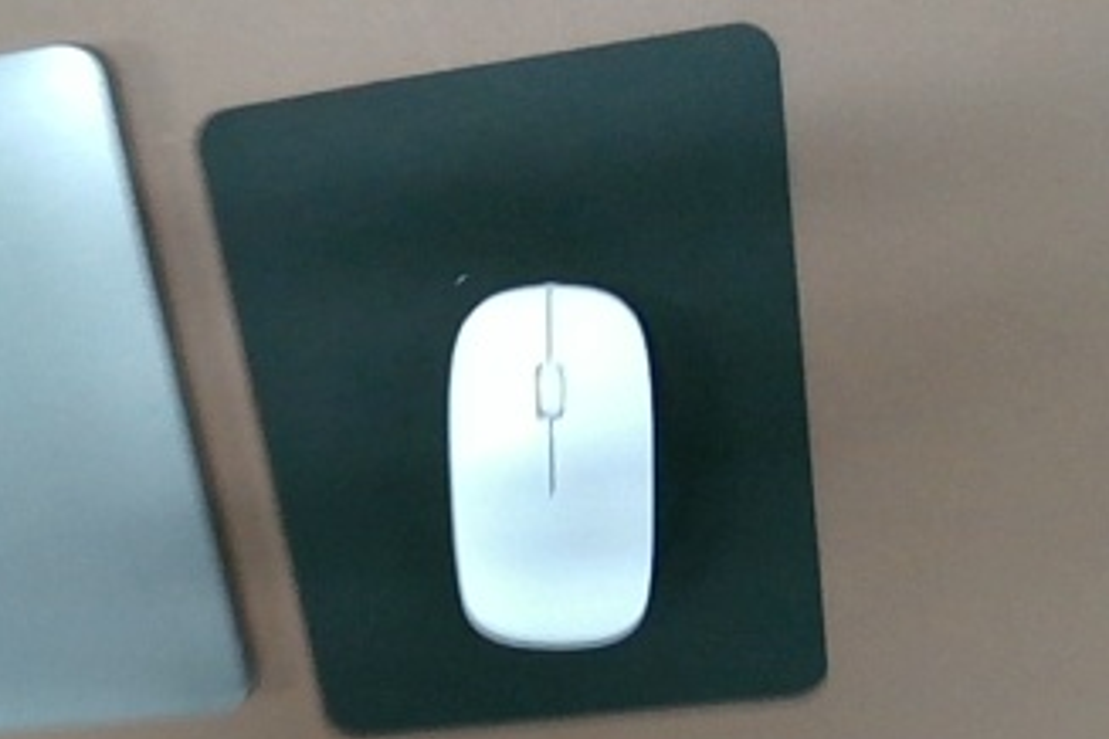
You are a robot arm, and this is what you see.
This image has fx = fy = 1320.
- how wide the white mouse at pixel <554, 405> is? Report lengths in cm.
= 5.7
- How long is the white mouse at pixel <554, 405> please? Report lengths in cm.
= 11.3
